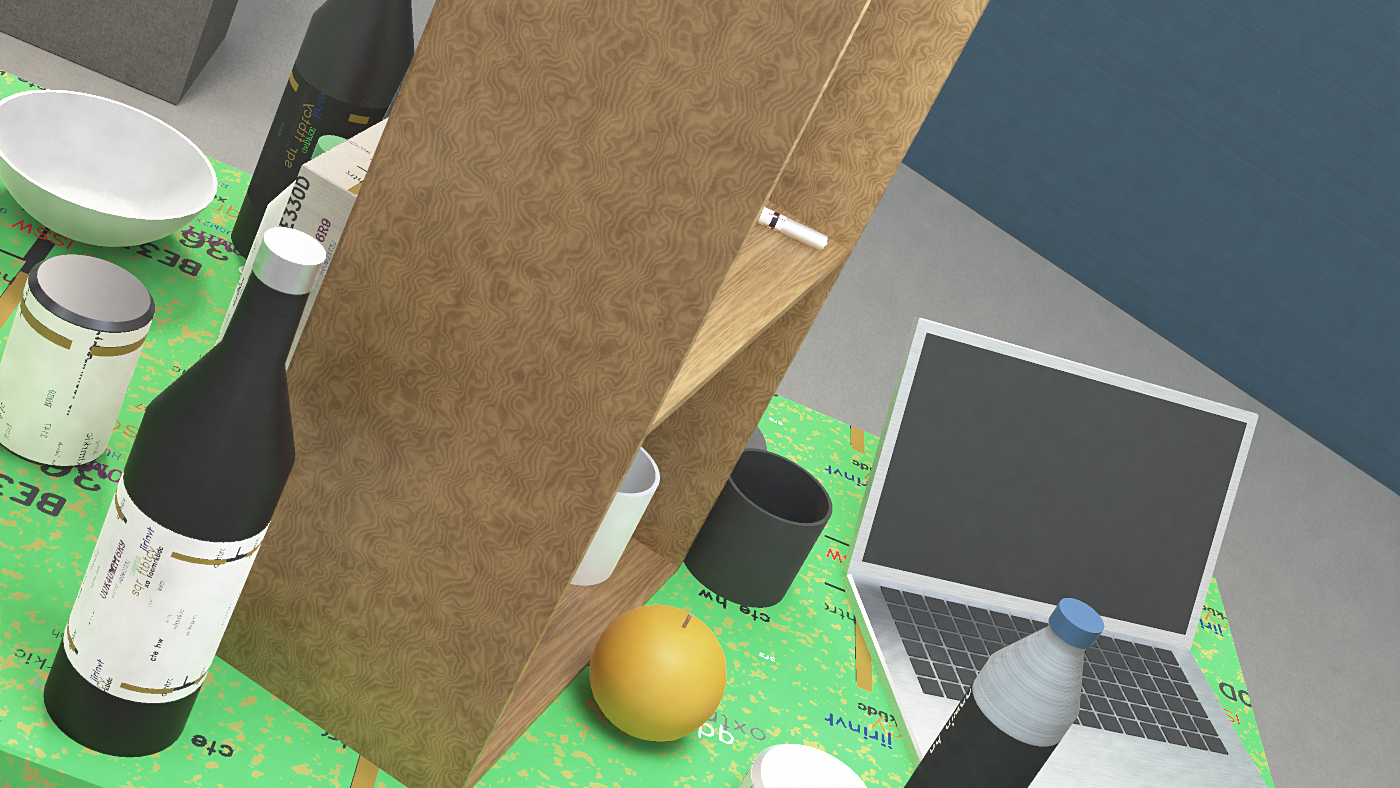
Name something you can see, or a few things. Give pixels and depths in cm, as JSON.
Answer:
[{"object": "bottle", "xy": [1015, 708], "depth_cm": 123.4}, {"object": "laptop", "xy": [1039, 524], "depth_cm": 156.8}]

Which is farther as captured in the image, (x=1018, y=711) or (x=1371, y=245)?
(x=1371, y=245)

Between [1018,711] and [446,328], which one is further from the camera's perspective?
[1018,711]

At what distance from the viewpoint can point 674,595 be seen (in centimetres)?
141.9

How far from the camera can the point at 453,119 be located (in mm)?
1007

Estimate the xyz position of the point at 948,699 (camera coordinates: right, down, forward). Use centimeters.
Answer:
(17.1, 21.0, 143.6)

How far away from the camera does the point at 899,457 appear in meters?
1.516

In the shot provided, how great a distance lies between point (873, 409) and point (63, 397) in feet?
8.607

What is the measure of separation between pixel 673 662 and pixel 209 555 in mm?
320

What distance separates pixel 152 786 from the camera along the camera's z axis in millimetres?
1081

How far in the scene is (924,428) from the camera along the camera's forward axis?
1.520m

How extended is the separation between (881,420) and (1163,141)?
1182mm

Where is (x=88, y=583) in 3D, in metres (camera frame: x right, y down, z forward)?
(-0.308, 0.095, 1.055)

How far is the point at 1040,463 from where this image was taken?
1.561 meters

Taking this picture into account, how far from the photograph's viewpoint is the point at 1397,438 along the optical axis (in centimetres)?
443.0

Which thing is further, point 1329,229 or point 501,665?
point 1329,229

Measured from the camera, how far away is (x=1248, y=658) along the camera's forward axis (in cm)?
359.5

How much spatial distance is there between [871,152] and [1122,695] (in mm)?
492
